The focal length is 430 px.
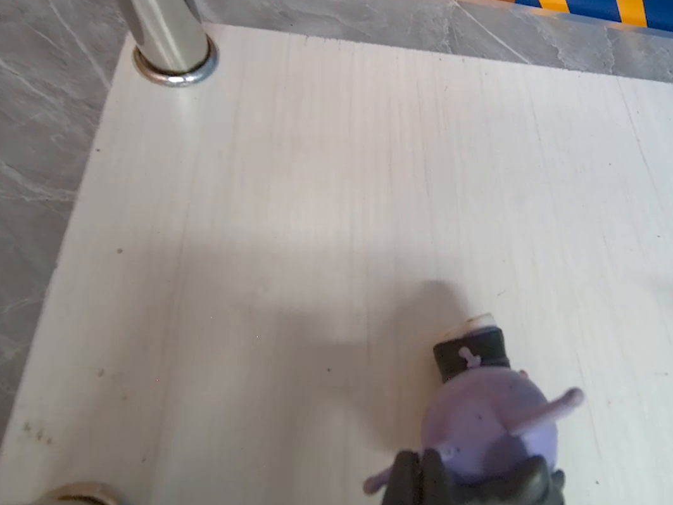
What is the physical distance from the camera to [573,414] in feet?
0.449

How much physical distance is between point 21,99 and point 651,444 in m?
0.326

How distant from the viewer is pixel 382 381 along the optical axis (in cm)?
14.1

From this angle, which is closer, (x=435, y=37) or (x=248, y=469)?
(x=248, y=469)

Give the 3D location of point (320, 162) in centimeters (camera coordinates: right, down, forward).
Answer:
(-0.5, -3.3, 17.1)

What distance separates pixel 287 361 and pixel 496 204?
99mm

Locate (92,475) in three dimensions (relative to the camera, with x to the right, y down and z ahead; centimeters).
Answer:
(-6.2, 5.5, 13.1)

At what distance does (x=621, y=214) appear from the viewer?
0.552 feet

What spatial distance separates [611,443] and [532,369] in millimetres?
35

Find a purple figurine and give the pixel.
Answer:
[486,424]

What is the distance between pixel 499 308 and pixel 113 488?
125mm

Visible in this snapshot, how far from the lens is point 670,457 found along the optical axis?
132 mm

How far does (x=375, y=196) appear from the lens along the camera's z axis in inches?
6.56

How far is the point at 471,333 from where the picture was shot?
0.140 meters

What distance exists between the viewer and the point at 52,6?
28.1 centimetres

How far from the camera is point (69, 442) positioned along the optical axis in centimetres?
13.4

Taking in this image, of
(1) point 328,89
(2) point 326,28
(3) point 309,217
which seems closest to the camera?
(3) point 309,217

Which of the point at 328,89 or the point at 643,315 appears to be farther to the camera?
the point at 328,89
